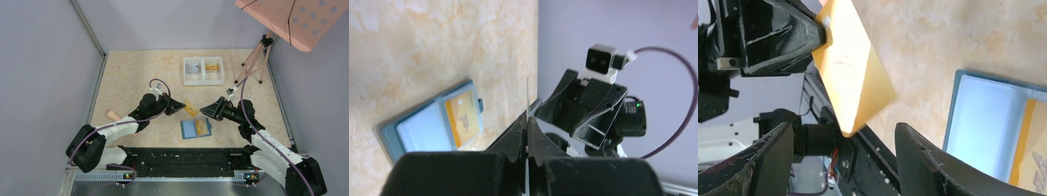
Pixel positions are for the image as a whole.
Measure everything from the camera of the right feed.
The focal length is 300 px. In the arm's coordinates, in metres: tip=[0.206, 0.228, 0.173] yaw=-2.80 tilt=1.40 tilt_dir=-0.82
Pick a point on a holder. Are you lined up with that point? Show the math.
Holder: pixel (982, 119)
Where the gripper would land if it went straight down: (1041, 138)
Offset right in the picture ≈ -0.052 m
Offset up in the picture ≈ 0.021 m
Picture right, in the arm's axes = (cos(yaw), sin(yaw)) = (cos(-2.80), sin(-2.80)) = (-0.942, -0.335)
Picture up, in the arm's axes = (-sin(yaw), cos(yaw)) = (0.335, -0.942)
Move = offset right * picture right + offset up * picture up = -0.052 * (-0.942, -0.335) + 0.021 * (0.335, -0.942) = (0.056, -0.002) m
Goal = tip + move = (0.206, 0.228) + (0.056, -0.002) = (0.262, 0.226) m
Length of the move = sqrt(0.056^2 + (-0.002)^2) = 0.056 m
Lined up (within 0.02 m)? 0.056 >= 0.02, so no
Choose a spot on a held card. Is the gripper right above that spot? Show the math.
Held card: pixel (852, 66)
Where the gripper would land if it went straight down: (1041, 138)
Offset right in the picture ≈ -0.028 m
Offset up in the picture ≈ 0.042 m
Picture right, in the arm's axes = (cos(yaw), sin(yaw)) = (cos(-2.80), sin(-2.80)) = (-0.942, -0.335)
Picture up, in the arm's axes = (-sin(yaw), cos(yaw)) = (0.335, -0.942)
Move = offset right * picture right + offset up * picture up = -0.028 * (-0.942, -0.335) + 0.042 * (0.335, -0.942) = (0.040, -0.030) m
Goal = tip + move = (0.206, 0.228) + (0.040, -0.030) = (0.246, 0.198) m
Length of the move = sqrt(0.040^2 + (-0.030)^2) = 0.050 m
Lined up (within 0.02 m)? 0.050 >= 0.02, so no
